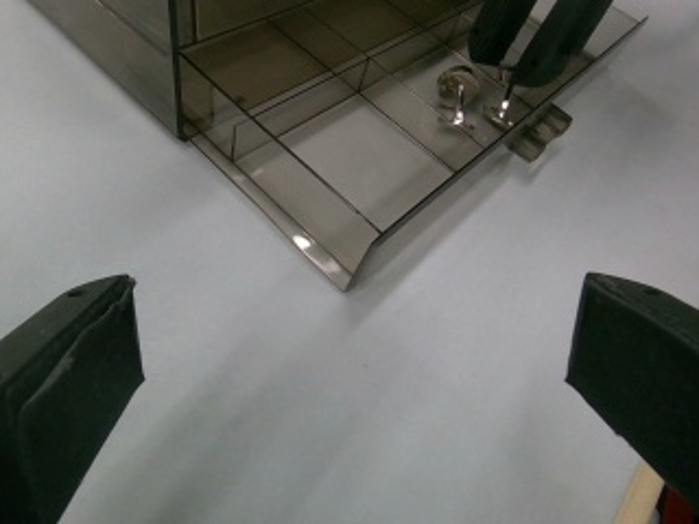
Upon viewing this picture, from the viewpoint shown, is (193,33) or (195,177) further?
(195,177)

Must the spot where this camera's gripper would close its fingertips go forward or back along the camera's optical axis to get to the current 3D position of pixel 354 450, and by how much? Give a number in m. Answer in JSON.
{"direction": "forward", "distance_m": 0.019}

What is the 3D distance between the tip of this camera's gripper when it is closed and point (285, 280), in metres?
0.047

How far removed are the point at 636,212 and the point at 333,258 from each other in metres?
0.144

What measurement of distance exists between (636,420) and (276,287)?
103 millimetres

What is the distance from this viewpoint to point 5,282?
0.431 feet

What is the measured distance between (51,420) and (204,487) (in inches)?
2.79

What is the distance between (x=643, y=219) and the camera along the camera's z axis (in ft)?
0.715

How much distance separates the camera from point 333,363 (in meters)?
0.145

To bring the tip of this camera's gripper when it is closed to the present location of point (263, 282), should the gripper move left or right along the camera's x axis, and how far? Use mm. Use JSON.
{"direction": "left", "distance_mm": 28}

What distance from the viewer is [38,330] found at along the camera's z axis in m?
0.062

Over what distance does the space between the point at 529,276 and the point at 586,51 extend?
0.177 meters

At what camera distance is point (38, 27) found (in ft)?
0.624

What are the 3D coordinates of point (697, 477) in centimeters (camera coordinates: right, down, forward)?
(4.7, 3.0, 6.9)

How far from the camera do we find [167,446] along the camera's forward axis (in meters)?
0.121

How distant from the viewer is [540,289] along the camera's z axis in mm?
182

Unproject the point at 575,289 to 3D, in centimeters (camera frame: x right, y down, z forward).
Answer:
(8.4, 1.0, 18.6)

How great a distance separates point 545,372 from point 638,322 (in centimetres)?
9.2

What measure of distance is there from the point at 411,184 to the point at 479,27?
7.9 cm

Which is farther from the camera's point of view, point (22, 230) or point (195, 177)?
point (195, 177)

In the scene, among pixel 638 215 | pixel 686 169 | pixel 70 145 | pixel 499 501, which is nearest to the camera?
pixel 499 501

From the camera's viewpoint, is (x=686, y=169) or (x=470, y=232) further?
(x=686, y=169)

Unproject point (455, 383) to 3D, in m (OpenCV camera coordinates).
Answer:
(0.033, 0.038, 0.152)

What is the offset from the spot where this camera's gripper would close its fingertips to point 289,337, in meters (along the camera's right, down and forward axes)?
(-0.018, 0.016, 0.032)

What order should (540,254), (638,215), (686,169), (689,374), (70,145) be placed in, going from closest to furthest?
(689,374), (70,145), (540,254), (638,215), (686,169)

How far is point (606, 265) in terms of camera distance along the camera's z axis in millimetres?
197

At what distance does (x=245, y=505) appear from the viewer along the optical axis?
0.119 metres
